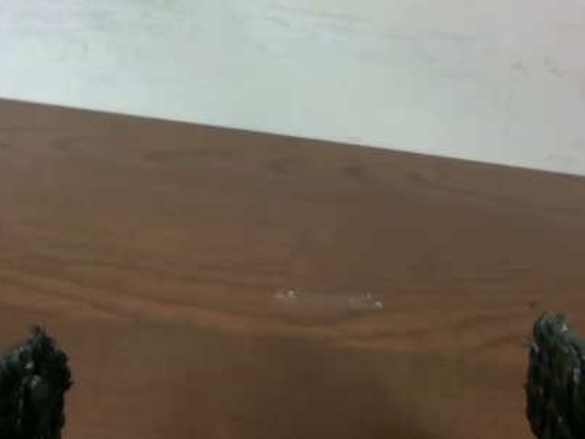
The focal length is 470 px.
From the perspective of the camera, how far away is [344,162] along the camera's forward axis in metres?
0.566

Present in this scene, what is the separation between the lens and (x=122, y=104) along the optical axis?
0.588m

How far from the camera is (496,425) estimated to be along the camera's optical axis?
0.285 meters

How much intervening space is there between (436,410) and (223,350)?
0.138m

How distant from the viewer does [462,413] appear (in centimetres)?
29.0

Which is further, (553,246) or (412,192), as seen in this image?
(412,192)

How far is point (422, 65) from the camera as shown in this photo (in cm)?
56.5

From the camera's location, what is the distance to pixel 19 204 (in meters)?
0.408

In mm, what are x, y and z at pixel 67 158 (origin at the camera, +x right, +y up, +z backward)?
(-237, 65, -487)

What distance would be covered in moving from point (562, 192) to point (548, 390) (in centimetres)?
57.5

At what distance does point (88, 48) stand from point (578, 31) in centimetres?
57.9

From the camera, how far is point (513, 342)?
0.347 meters

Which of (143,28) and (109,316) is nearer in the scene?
(109,316)

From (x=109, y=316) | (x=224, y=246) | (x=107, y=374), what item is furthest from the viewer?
(x=224, y=246)

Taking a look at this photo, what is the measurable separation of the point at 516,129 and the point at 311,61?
282 millimetres

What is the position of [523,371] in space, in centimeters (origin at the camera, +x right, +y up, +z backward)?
(15.9, -10.5, -32.5)

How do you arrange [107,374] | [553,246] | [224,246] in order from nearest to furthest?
[107,374]
[224,246]
[553,246]

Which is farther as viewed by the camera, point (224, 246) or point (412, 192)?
point (412, 192)

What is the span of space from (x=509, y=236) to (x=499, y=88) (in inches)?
8.33

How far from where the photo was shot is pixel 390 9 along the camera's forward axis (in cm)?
53.1

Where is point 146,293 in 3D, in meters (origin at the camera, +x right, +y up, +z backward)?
(-0.105, -0.054, -0.338)

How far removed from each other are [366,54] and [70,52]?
35.6 centimetres

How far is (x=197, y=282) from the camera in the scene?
35.6 centimetres
